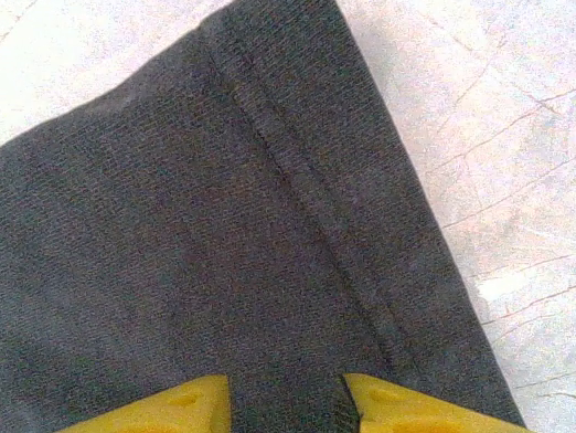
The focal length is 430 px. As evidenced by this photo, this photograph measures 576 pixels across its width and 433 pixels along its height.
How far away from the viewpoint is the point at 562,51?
88mm

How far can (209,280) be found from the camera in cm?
10.0

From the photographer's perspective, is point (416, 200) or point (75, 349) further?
point (75, 349)

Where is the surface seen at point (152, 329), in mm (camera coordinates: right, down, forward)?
(-33, 28, 104)

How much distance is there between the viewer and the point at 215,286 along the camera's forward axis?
10.0 centimetres

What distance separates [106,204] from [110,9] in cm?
4.1

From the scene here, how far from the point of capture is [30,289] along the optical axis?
10.3 cm

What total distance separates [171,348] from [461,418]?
0.221 feet

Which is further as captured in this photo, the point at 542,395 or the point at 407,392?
the point at 542,395

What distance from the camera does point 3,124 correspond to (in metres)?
0.098

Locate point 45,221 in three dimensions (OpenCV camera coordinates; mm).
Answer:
(-54, 1, 95)

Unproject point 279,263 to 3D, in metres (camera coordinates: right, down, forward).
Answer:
(-0.002, 0.011, 0.097)

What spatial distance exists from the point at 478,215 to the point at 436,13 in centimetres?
4.3

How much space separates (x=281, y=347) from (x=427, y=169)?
53 millimetres

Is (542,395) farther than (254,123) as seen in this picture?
Yes

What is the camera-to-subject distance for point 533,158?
0.309 feet

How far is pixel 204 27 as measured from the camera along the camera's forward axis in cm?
7.9

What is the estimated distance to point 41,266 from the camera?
100 millimetres

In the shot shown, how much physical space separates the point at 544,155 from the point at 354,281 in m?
0.048

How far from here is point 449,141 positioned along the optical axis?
0.308 ft

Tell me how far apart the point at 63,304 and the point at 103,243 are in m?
0.022
